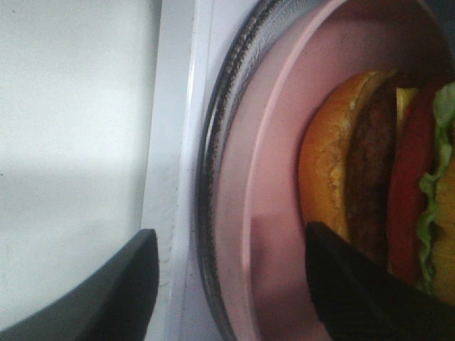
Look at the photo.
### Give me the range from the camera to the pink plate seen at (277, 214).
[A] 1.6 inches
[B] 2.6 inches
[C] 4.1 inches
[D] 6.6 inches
D

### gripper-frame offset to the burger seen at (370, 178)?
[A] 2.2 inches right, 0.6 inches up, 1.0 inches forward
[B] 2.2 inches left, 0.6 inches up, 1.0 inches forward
A

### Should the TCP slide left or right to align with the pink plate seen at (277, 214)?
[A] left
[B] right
B

